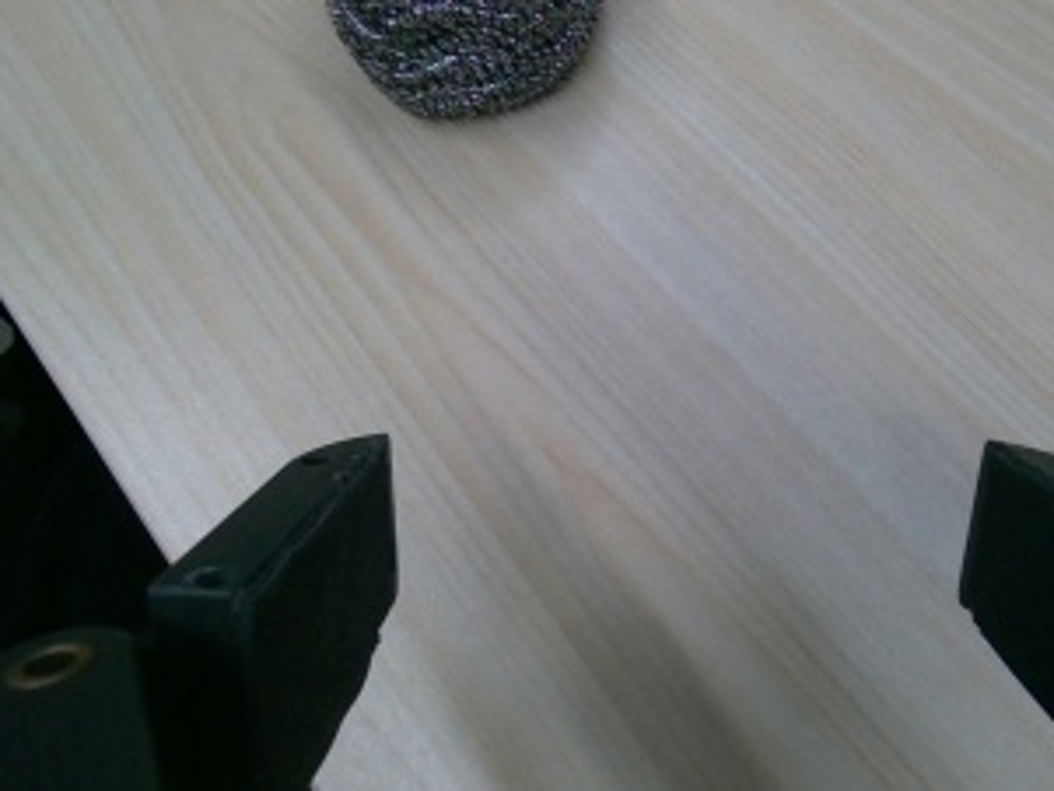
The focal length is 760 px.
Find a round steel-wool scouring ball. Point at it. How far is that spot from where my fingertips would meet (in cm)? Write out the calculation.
Where the fingertips would meet: at (664, 463), depth ≈ 11.2 cm
Round steel-wool scouring ball: at (460, 57), depth ≈ 15.0 cm
Ahead = object depth − fingertip depth = 15.0 − 11.2 = 3.8 cm
Right of the fingertips ≈ -3.7 cm
Down from the fingertips ≈ -7.8 cm
Distance = √(ahead² + right² + down²) = √(3.8² + (-3.7)² + (-7.8)²) = 9.4 cm
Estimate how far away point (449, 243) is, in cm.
16.0
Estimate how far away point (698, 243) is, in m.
0.159
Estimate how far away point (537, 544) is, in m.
0.140
